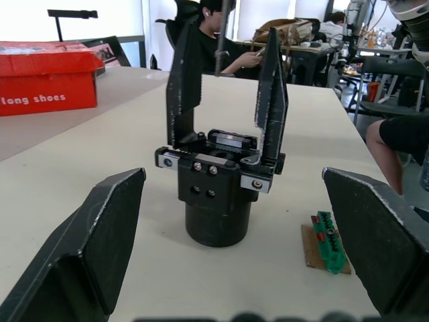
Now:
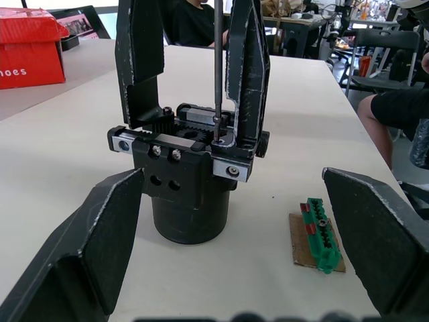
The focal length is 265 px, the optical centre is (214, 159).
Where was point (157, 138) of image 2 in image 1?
[197, 157]
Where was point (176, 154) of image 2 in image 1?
[213, 169]
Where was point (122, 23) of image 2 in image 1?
[175, 70]
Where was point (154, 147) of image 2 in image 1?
[195, 164]
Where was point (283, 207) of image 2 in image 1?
[296, 219]
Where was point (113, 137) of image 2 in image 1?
[159, 156]
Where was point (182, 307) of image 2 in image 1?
[213, 297]
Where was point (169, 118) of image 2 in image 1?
[202, 141]
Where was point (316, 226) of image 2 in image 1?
[325, 234]
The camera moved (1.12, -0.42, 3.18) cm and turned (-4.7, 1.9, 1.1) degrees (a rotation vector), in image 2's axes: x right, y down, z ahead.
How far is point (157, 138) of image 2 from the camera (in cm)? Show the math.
Match in image 1: (197, 157)
Lens distortion: small
Without the rotation = (197, 157) rotated by (4.7, -1.9, -1.1) degrees = (188, 136)
Disparity in x = 188 − 157 = 31 px
Pixels from centre = 188 − 214 = -26 px
Depth = (focal length × move right − pixels from centre × move ahead) / disparity = (265 × 1.12 − (-26) × 3.18) / 31 = (296.8 − (-82.68)) / 31 = 379.48 / 31 = 12.2 cm
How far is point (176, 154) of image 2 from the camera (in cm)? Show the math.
Match in image 1: (213, 169)
Lens distortion: small
Without the rotation = (213, 169) rotated by (4.7, -1.9, -1.1) degrees = (204, 147)
Disparity in x = 204 − 176 = 28 px
Pixels from centre = 204 − 214 = -10 px
Depth = (focal length × move right − pixels from centre × move ahead) / disparity = (265 × 1.12 − (-10) × 3.18) / 28 = (296.8 − (-31.8)) / 28 = 328.6 / 28 = 11.7 cm
